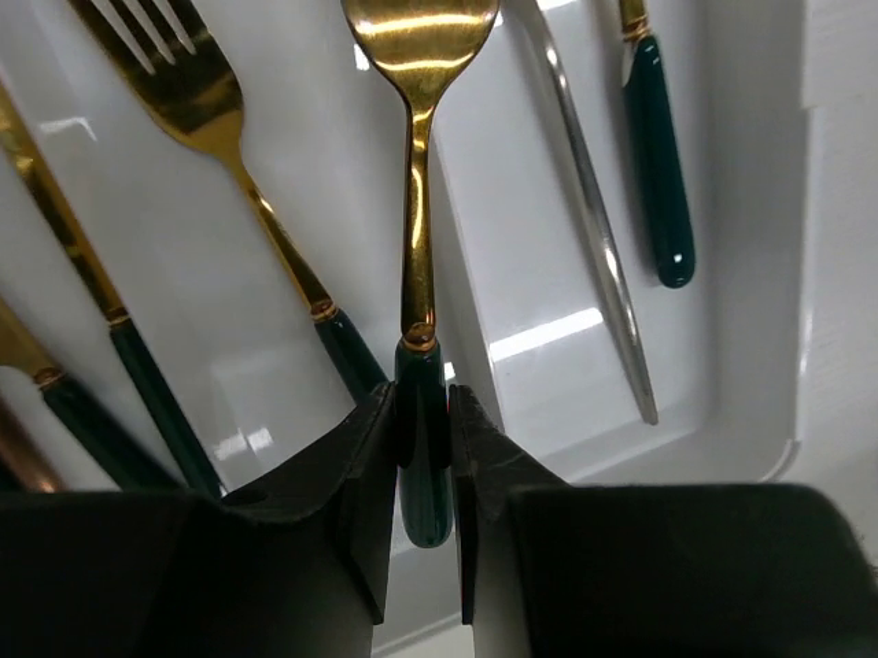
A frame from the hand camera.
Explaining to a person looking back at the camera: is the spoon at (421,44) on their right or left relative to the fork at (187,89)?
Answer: left
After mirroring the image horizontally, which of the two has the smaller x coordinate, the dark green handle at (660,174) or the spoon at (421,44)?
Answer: the dark green handle
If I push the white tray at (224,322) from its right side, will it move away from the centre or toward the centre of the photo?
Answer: away from the centre
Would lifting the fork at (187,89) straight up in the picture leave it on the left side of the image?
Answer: yes
